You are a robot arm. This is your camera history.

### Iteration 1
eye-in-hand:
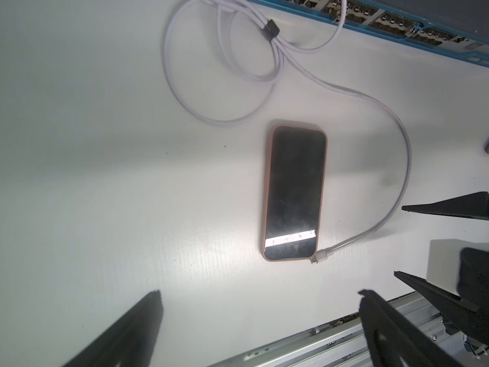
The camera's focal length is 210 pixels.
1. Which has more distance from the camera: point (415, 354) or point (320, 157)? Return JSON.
{"answer": "point (320, 157)"}
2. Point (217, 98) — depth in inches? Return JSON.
{"answer_in": 8.5}
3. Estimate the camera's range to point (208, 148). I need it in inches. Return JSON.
{"answer_in": 8.6}

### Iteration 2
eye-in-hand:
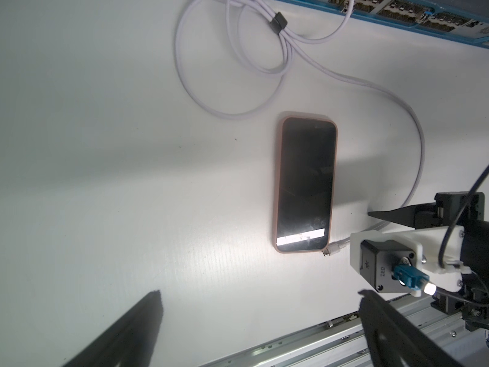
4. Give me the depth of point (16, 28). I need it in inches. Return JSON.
{"answer_in": 7.2}
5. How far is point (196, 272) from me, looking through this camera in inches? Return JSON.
{"answer_in": 9.0}
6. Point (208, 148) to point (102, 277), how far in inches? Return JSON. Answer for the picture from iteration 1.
{"answer_in": 6.0}
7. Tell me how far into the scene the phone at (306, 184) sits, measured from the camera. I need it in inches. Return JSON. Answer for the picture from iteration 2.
{"answer_in": 9.3}
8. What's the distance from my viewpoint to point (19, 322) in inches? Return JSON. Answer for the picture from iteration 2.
{"answer_in": 7.9}
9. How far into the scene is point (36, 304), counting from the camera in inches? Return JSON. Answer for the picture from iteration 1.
{"answer_in": 7.8}
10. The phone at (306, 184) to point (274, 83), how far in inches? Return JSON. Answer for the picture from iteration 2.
{"answer_in": 4.5}
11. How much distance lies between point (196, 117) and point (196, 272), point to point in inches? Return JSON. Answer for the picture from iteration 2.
{"answer_in": 6.1}
